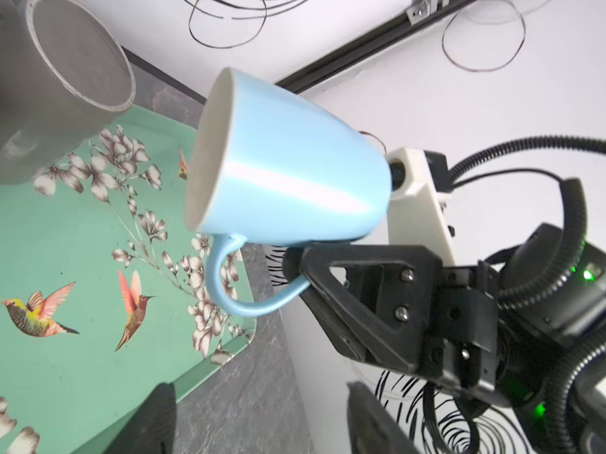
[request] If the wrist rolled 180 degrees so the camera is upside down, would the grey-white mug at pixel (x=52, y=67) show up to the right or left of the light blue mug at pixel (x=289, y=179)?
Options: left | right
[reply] right
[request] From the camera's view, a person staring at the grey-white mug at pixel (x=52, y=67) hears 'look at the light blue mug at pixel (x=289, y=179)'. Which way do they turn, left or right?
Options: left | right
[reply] right
